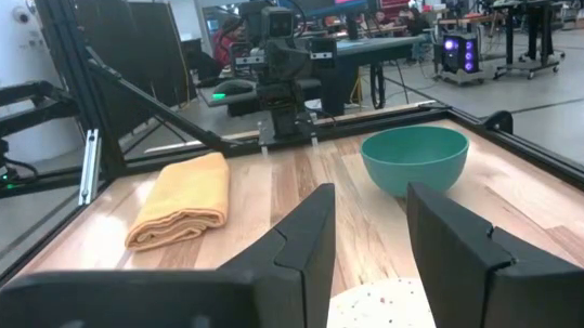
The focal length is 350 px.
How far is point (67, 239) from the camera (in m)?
0.499
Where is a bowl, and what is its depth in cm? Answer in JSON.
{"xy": [413, 154], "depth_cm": 55.9}
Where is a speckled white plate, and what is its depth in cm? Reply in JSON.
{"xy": [386, 302], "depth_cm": 31.8}
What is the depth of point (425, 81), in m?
5.133
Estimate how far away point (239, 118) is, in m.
1.055
